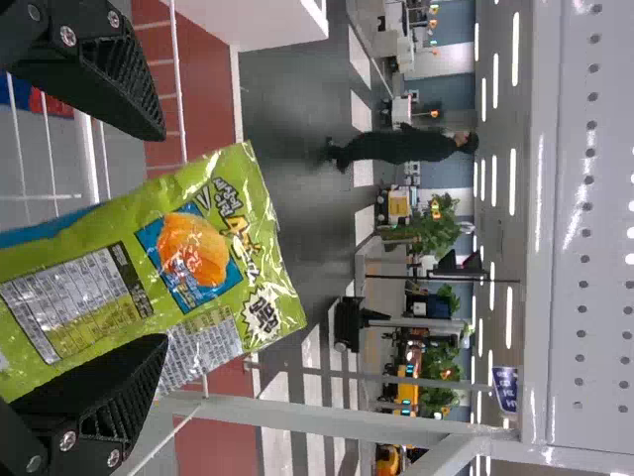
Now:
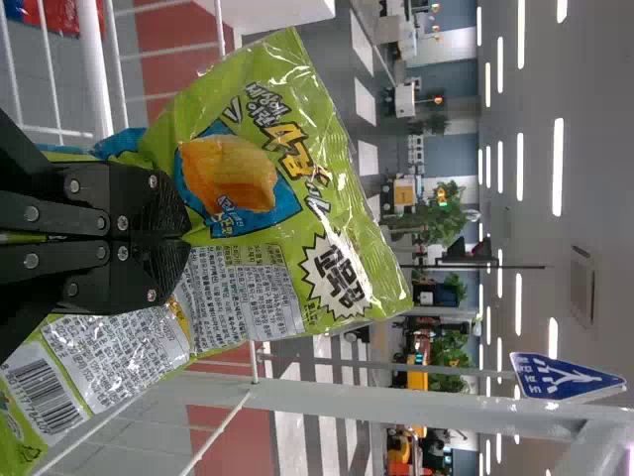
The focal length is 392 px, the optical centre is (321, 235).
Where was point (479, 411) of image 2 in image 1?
[372, 425]
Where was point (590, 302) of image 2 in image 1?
hidden
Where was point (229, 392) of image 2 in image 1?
[185, 405]
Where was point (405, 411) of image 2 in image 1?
[318, 424]
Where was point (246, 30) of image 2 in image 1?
[241, 47]
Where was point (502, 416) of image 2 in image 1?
[389, 430]
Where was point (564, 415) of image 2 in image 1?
[433, 430]
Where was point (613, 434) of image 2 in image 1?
[461, 445]
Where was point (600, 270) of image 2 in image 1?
hidden
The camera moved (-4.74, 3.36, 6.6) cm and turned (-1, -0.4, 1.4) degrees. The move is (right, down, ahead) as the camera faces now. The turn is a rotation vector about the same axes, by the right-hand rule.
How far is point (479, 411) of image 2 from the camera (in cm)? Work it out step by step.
Match in image 1: (372, 425)
Lens distortion: small
With the camera's turn undone = (372, 425) rotated by (1, 0.4, -1.4) degrees = (379, 415)
Parallax in x = 379 − 479 = -100 px
Pixels from centre = 379 − 321 = 58 px
Depth = (focal length × move right − pixels from centre × move ahead) / parallax = (392 × (-4.74) − 58 × 6.6) / (-100) = (-1858.08 − 382.8) / (-100) = -2240.88 / (-100) = 22.4 cm
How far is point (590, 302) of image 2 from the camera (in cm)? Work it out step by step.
Match in image 1: hidden, so can't triangulate
Depth by eye ≈ 369.6 cm
